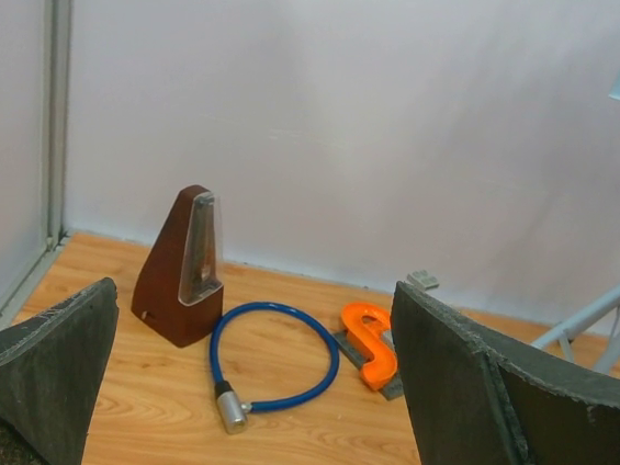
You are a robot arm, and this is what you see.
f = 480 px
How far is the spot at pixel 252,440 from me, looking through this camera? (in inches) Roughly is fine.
Maybe 20 inches.
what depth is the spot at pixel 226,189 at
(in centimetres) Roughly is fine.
Estimated at 78 centimetres.
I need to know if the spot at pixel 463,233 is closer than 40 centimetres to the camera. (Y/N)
N
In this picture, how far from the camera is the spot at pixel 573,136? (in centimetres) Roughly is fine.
Around 80 centimetres.
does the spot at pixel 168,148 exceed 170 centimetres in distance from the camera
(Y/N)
N
